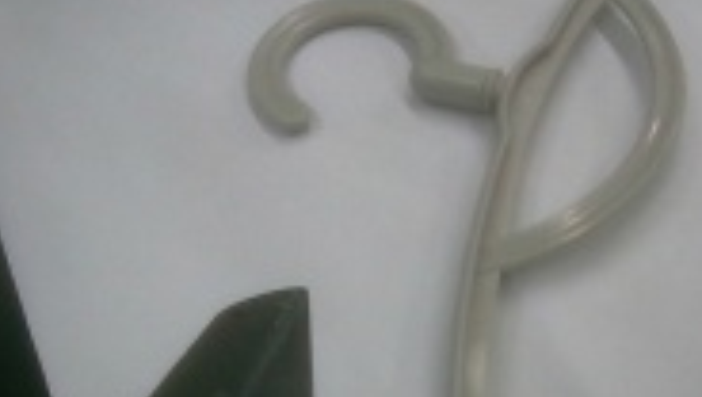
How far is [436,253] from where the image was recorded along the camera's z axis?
23.2 cm

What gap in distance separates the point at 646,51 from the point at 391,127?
0.286 feet

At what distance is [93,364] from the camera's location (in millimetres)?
223

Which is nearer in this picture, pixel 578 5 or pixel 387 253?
pixel 387 253

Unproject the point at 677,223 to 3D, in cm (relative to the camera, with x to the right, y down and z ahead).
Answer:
(9.3, 0.7, 22.8)

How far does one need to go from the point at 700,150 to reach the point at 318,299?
0.122 meters

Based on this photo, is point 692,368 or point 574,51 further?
point 574,51

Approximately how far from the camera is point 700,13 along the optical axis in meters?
0.277

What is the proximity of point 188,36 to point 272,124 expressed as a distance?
5.1cm

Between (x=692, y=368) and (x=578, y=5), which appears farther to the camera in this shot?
(x=578, y=5)

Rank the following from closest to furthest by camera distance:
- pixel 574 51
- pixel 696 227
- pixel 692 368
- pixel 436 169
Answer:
pixel 692 368
pixel 696 227
pixel 436 169
pixel 574 51

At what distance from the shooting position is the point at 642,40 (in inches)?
10.59

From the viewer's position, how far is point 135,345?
225 millimetres

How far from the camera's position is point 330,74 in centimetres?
27.7

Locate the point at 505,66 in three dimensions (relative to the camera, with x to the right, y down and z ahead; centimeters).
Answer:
(5.1, -4.2, 27.1)

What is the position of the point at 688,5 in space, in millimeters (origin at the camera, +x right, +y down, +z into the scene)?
(116, -66, 280)

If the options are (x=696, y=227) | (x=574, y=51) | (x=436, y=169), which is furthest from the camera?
(x=574, y=51)

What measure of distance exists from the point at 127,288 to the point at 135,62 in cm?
8.6

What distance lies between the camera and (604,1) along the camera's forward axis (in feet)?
0.919

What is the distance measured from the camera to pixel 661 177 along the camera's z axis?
0.782 feet

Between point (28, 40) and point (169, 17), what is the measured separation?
0.153ft

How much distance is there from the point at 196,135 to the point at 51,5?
83 millimetres

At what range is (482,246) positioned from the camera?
0.735ft
